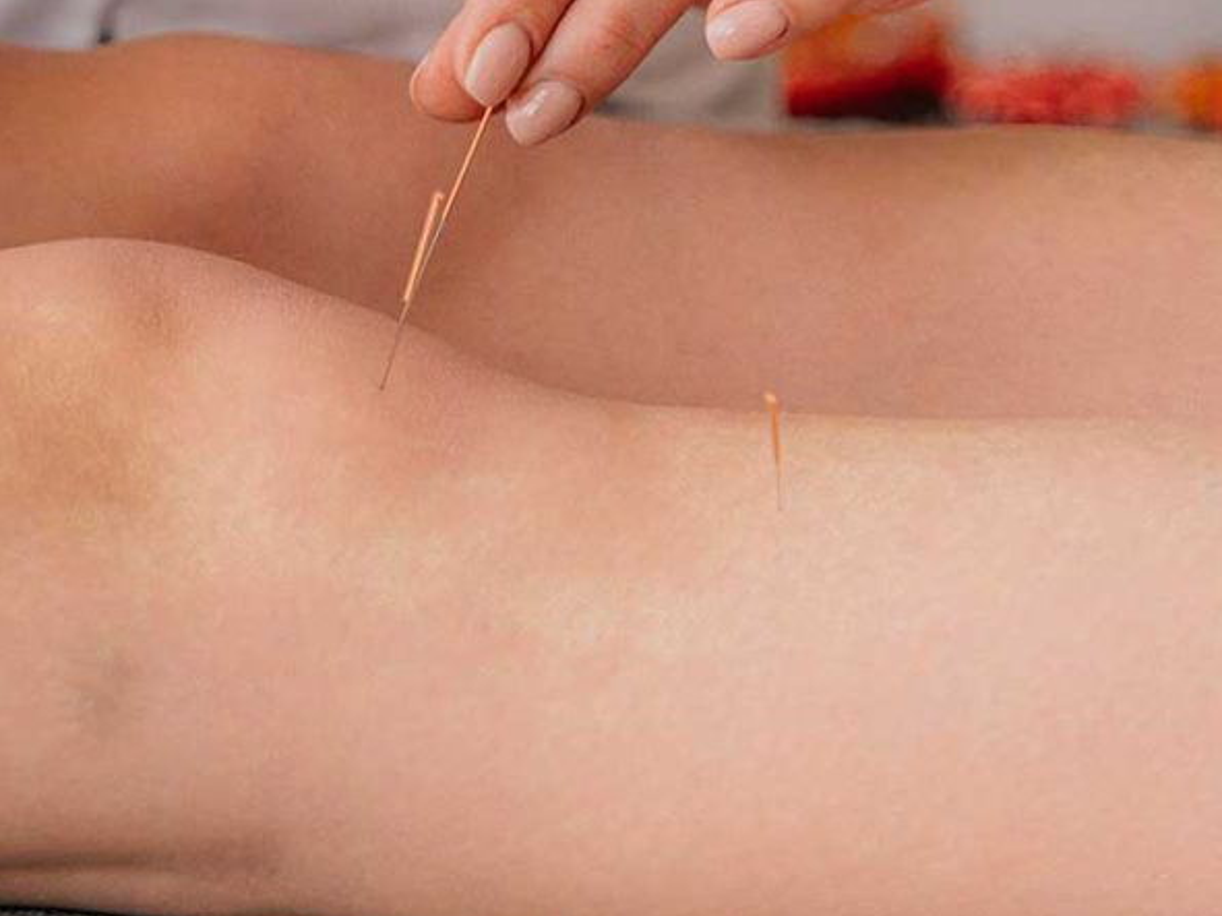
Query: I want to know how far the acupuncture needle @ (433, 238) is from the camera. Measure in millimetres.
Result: 528
